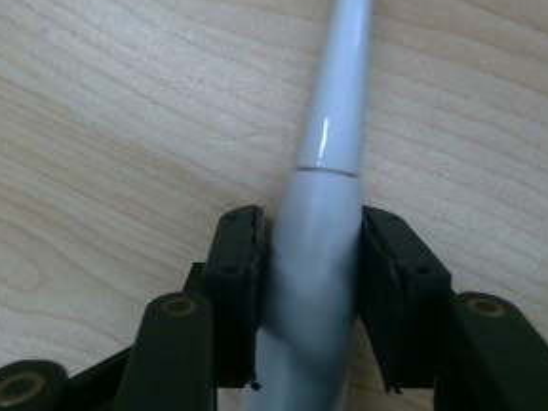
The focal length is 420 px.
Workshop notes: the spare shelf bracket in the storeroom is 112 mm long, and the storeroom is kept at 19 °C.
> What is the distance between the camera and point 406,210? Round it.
about 0.11 meters
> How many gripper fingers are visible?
Two
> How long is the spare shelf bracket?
The spare shelf bracket is 112 mm long.
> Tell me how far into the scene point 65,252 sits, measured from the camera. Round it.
about 0.11 meters
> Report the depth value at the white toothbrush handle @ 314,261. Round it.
about 0.08 meters
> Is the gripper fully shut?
No, it is partly open, with a gap between its fingers.
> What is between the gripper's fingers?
A smooth, pale, tapered handle
